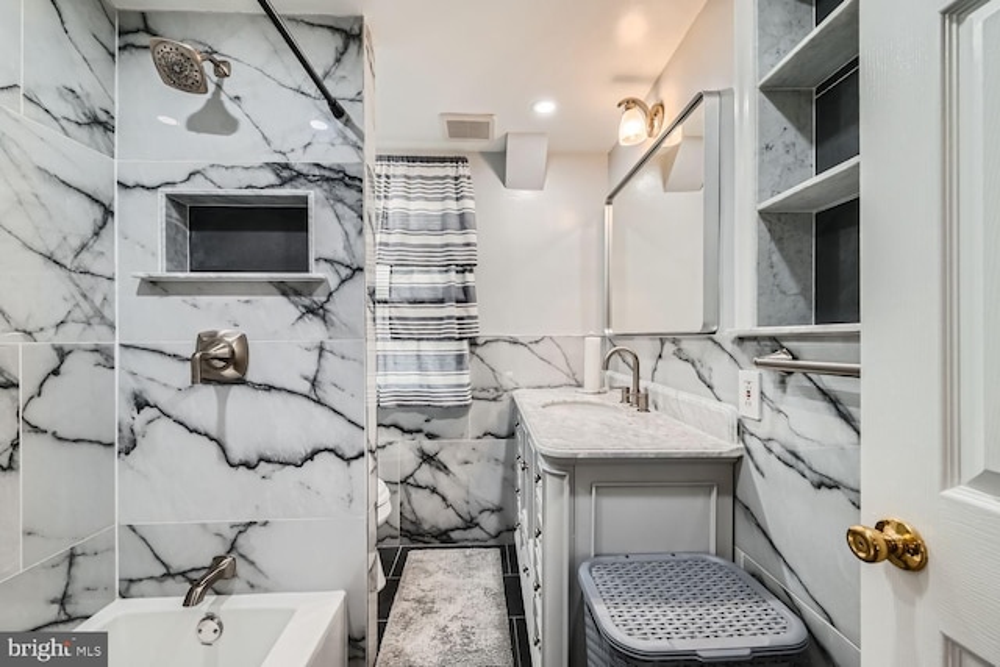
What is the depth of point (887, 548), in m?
0.568
